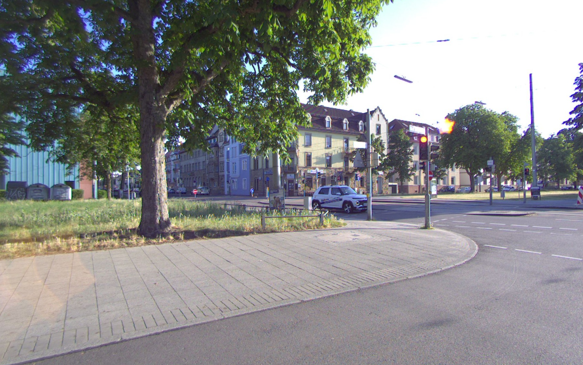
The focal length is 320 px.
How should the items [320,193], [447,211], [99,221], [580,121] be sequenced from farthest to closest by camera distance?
[580,121] > [320,193] > [447,211] > [99,221]

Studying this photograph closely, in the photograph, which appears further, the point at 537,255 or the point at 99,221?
the point at 99,221

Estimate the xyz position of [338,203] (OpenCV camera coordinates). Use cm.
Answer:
(279, 121, 1916)

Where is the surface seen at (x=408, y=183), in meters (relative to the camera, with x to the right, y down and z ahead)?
(26.17, 0.29, 71.87)

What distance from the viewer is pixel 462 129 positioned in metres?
61.2

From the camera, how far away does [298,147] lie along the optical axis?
56054 mm

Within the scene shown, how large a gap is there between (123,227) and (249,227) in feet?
10.2

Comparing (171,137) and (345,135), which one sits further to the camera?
(345,135)

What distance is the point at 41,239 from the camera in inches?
260

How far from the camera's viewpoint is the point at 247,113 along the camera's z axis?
12.4 metres

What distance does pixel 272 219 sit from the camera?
32.3 feet

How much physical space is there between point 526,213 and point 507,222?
375 cm

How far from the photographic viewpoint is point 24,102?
955 centimetres

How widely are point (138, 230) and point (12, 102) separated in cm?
720

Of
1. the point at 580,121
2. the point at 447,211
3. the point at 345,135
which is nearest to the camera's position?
the point at 447,211

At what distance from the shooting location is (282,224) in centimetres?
940

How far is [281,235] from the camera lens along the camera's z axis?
8209mm

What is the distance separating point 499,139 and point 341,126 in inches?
1126

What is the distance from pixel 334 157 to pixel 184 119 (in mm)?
52345

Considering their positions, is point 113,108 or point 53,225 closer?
point 53,225

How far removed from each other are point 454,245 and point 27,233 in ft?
32.5

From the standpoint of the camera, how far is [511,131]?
62.9 m

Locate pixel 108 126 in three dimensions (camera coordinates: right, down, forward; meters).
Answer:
(-6.92, -2.02, 12.03)
